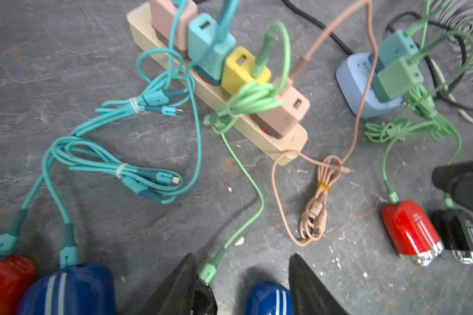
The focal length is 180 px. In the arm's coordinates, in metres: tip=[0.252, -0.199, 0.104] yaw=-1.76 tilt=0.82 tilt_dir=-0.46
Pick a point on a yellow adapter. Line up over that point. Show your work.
Yellow adapter: pixel (238, 70)
Going straight down, the gripper lands at: (216, 239)
Error right in the image ≈ 0.001 m
Error up in the image ≈ 0.137 m
Image right, in the arm's axes = (cos(yaw), sin(yaw)) = (cos(-1.76), sin(-1.76)) = (-0.188, -0.982)
Image up, in the arm's axes = (-sin(yaw), cos(yaw)) = (0.982, -0.188)
Move = error right × image right + error up × image up = 0.001 × (-0.188, -0.982) + 0.137 × (0.982, -0.188) = (0.134, -0.027) m
New position = tip + move = (0.252, -0.199) + (0.134, -0.027) = (0.386, -0.226) m
Length of the move = √(0.134² + (-0.027)²) = 0.137 m
Lined up already (within 0.02 m)? 0.137 ≥ 0.02, so no
